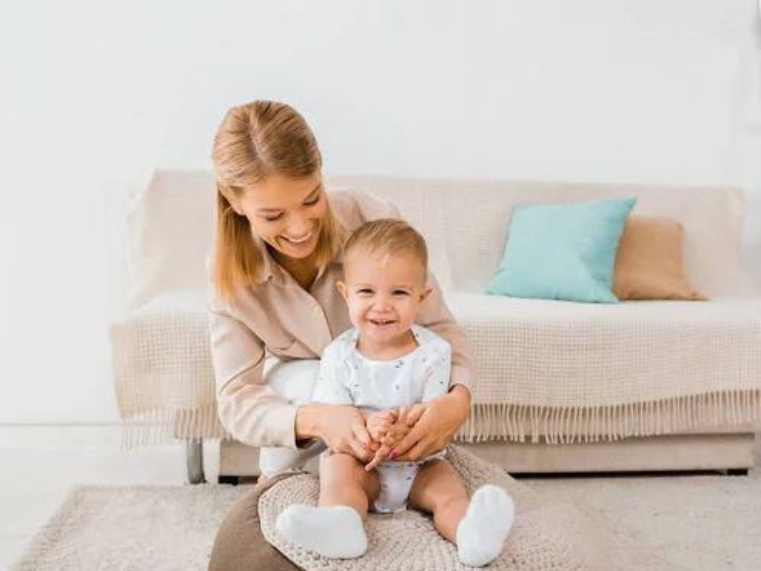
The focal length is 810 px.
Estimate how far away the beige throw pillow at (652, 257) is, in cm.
227.1
